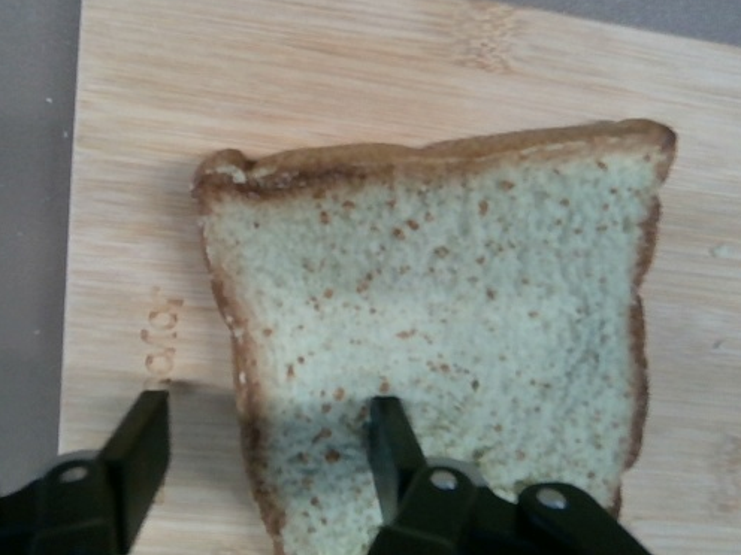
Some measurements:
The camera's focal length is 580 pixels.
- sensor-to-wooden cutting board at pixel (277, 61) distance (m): 0.142
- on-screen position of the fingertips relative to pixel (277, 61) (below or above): below
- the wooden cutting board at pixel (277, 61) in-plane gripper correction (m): right 0.002 and up 0.099
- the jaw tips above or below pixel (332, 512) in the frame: above
